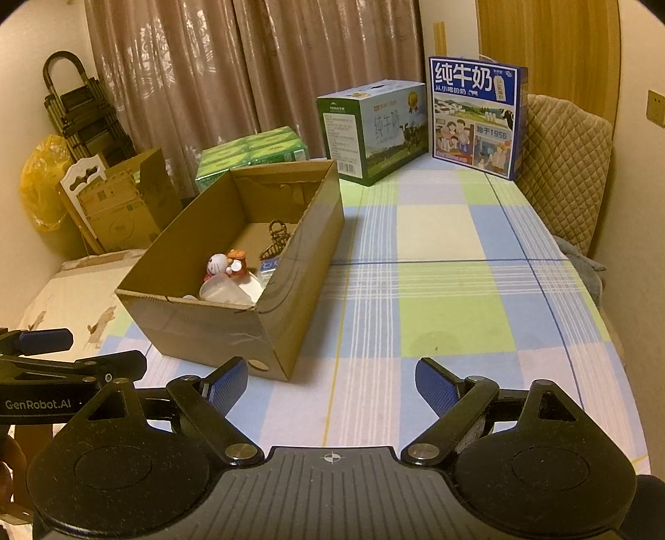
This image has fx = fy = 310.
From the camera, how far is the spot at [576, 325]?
That's 331 mm.

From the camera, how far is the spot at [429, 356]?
That's 350 mm.

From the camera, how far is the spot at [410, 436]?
That's 283 mm.

